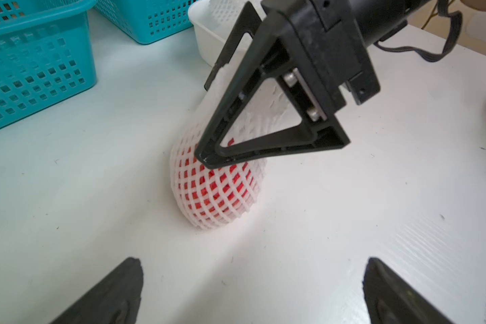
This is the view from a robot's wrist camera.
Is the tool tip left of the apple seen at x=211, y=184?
No.
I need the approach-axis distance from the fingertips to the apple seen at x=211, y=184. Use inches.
About 3.1 in.
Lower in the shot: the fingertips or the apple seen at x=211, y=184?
The fingertips.
